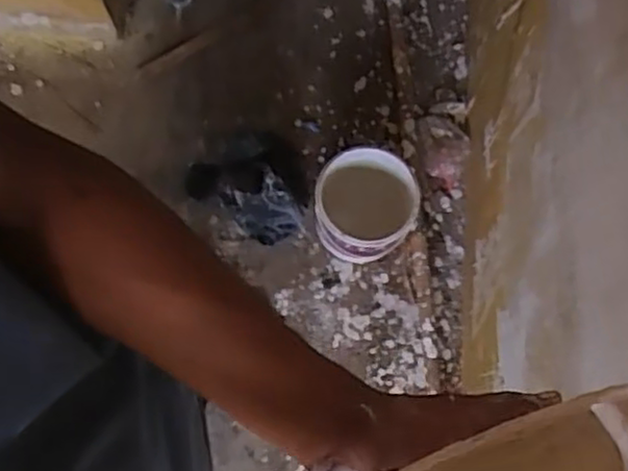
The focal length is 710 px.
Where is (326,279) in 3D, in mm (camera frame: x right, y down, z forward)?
(25, 86, 1389)

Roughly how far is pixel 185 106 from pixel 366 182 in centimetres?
41.0

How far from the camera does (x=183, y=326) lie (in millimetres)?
396

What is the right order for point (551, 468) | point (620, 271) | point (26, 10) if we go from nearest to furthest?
point (551, 468)
point (620, 271)
point (26, 10)

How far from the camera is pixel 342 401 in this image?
408 mm

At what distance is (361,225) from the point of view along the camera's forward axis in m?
1.363

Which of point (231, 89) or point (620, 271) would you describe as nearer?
point (620, 271)

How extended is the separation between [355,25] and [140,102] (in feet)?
1.558

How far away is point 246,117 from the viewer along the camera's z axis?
145.1 centimetres

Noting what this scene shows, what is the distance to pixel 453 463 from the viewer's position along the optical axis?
0.410 meters

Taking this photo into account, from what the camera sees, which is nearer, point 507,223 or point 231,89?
point 507,223

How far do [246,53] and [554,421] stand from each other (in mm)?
1199

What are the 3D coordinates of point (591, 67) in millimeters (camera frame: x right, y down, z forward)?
(318, -193, 812)

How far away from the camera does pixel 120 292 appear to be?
1.277ft

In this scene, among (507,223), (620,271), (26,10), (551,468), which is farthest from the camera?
(26,10)

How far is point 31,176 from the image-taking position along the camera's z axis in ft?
1.169

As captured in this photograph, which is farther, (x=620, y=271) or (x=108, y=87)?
(x=108, y=87)

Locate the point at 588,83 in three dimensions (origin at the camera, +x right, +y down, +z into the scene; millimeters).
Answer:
(315, -173, 811)

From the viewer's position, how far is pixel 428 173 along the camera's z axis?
4.637 feet

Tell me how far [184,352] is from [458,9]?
1.291m

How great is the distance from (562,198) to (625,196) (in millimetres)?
158

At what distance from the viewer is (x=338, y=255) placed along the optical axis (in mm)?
1390

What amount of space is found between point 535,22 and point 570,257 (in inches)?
15.35
